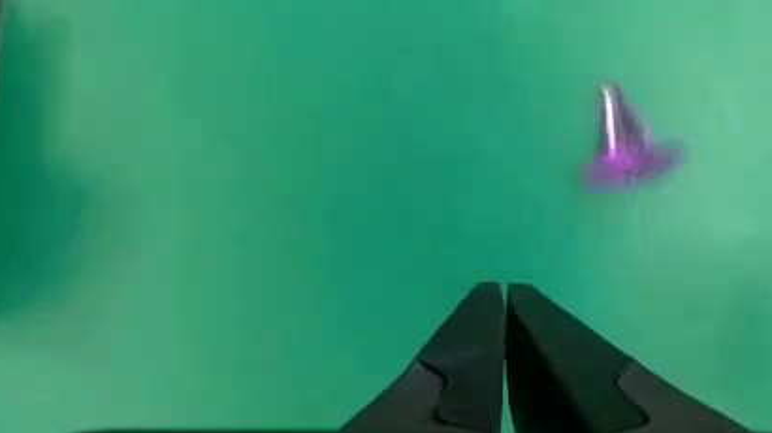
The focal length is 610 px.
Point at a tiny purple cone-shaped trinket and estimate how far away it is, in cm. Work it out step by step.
Position in the image: (637, 157)
Edge pixels: (587, 175), (641, 122)
Size in pixels = sqrt((641 - 587)^2 + (175 - 122)^2) = 76 px
Actual size: about 1.7 cm
Distance from the camera = focal length * actual size / size in pixels = 610 * 1.7 / 76 = 13.6 cm
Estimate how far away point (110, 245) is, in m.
0.156
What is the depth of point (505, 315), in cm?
9.0
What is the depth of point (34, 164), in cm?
15.8
